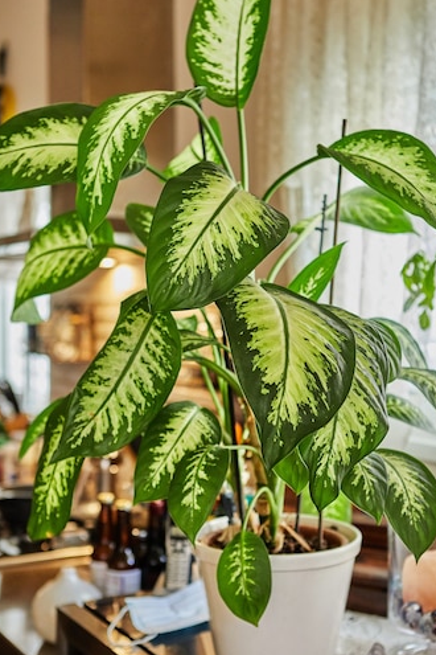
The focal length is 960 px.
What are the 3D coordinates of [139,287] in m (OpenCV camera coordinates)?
(-0.25, -0.12, 3.03)

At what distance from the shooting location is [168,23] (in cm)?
282

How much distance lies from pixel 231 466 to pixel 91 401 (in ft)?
1.36

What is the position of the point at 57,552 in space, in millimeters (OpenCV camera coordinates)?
(-406, 568, 2444)

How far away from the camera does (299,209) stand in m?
2.08

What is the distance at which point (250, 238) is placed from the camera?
3.15 ft

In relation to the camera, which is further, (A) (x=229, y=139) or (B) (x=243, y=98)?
(A) (x=229, y=139)

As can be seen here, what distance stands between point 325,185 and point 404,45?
1.06 feet

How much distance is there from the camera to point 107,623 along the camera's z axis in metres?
1.61

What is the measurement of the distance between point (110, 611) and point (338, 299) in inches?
29.4

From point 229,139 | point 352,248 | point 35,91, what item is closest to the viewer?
point 352,248

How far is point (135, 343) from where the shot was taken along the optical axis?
1137 mm

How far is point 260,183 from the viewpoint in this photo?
223 centimetres

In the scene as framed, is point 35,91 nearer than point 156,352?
No

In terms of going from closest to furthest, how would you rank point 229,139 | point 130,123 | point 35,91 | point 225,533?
1. point 130,123
2. point 225,533
3. point 229,139
4. point 35,91

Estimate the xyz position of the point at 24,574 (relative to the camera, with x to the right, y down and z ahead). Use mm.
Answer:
(-462, 589, 2309)

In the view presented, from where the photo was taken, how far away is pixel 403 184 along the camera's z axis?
3.65ft

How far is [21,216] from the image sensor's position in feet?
10.5

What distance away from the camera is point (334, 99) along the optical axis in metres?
2.00

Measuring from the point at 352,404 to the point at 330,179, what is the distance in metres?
1.07

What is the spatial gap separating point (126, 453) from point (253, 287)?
1.91 m

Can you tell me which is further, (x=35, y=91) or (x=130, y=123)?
(x=35, y=91)

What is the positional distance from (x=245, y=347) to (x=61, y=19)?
2153 mm
